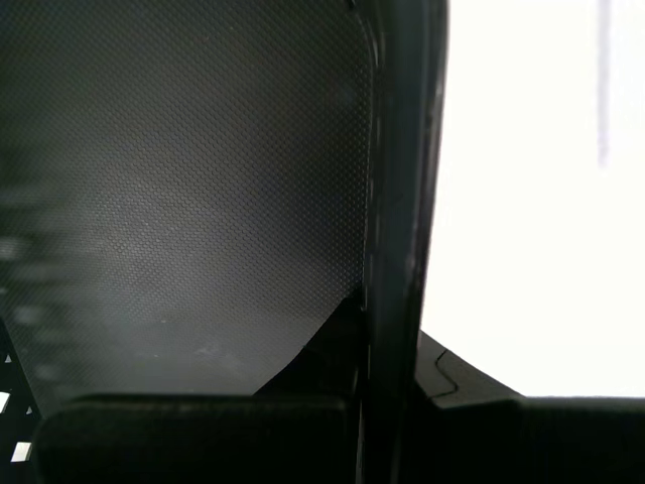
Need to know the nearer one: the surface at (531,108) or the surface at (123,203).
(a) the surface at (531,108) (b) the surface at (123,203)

(b) the surface at (123,203)

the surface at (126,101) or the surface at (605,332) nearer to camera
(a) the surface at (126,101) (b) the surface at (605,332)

(a) the surface at (126,101)

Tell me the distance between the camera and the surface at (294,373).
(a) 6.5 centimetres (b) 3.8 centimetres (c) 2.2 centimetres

(a) 6.5 centimetres

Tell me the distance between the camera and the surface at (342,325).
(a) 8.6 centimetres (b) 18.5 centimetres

(a) 8.6 centimetres

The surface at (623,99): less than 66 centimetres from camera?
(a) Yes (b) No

(a) Yes

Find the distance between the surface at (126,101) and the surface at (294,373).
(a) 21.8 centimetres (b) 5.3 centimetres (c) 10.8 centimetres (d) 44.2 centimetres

(c) 10.8 centimetres

